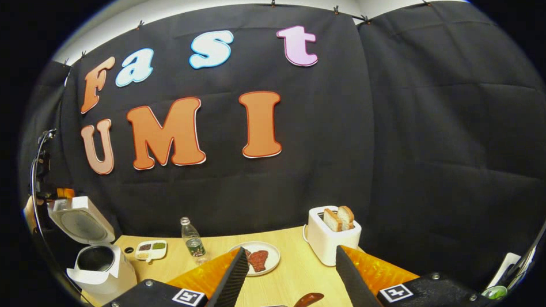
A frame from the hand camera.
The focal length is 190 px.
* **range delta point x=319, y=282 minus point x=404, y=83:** -19.3 centimetres
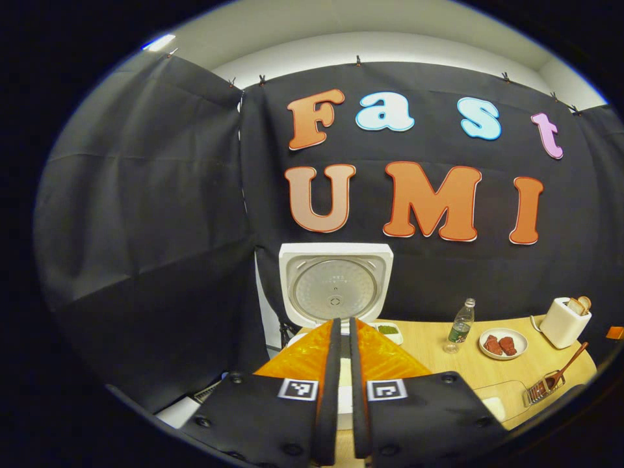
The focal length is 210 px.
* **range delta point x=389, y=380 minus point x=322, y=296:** -37.8 centimetres
